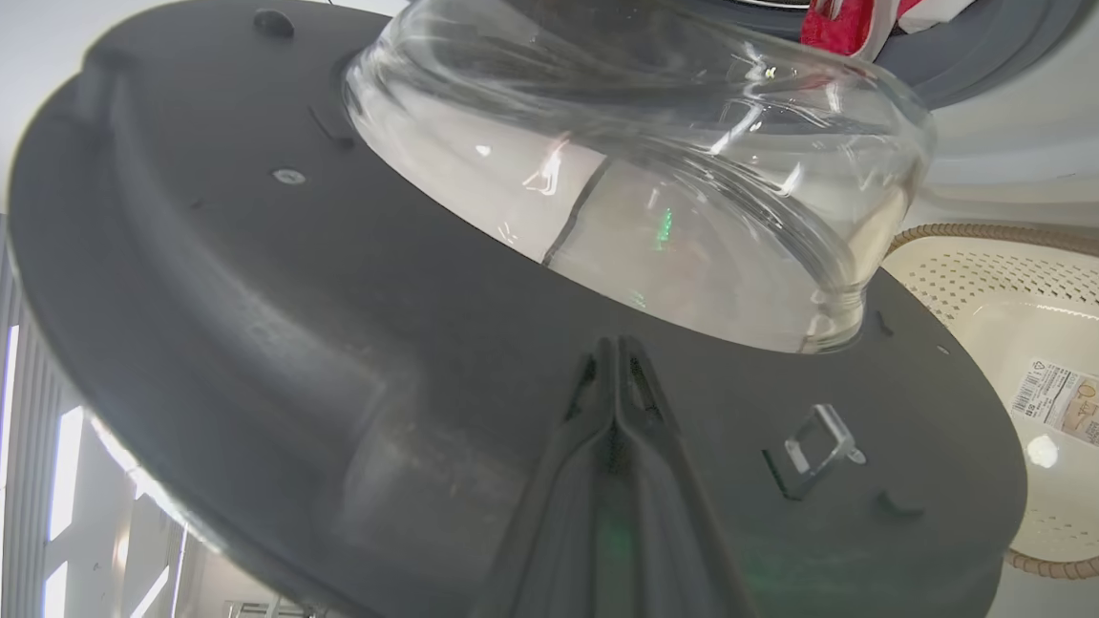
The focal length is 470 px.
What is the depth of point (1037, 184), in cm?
29.4
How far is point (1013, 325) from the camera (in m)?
0.44
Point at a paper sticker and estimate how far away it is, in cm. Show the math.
Location: (1068, 399)
Endpoints: (1058, 429), (1080, 373)
Size in pixels = √((1080 - 1058)² + (429 - 373)²) = 60 px
Real size ≈ 5.2 cm
Depth = focal length × real size / size in pixels = 470 × 5.2 / 60 = 40.7 cm
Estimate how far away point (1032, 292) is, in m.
0.43
